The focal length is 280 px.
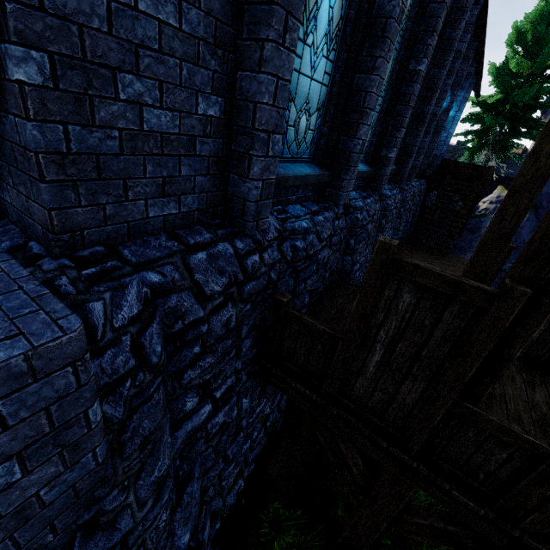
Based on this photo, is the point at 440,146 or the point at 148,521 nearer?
the point at 148,521

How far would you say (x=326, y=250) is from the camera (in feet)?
17.5

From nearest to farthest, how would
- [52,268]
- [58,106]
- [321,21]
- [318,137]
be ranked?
[58,106], [52,268], [321,21], [318,137]

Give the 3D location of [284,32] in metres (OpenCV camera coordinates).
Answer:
(0.09, -2.23, 2.53)

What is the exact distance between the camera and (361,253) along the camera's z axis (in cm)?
779

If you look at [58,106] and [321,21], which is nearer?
[58,106]

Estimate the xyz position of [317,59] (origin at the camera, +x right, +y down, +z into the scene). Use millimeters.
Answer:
(605, -3059, 3908)

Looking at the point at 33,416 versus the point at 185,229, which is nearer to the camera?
the point at 33,416

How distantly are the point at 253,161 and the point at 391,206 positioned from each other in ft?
24.7

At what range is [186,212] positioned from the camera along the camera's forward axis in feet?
9.78

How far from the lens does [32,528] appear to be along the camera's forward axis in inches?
61.4

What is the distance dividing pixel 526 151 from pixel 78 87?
49.5 m

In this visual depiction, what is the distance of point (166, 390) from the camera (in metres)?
2.40

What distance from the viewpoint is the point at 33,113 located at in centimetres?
169

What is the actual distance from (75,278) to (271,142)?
2281 millimetres

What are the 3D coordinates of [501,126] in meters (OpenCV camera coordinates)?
(15.17, -9.93, 18.42)

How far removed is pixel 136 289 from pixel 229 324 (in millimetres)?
1243

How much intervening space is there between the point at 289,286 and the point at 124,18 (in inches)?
138

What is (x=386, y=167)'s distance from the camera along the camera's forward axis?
7.63m

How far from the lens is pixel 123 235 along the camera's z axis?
8.16ft

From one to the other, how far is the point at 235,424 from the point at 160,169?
10.9 feet

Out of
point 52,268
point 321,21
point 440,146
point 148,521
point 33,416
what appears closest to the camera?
point 33,416

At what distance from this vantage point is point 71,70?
1.76 metres
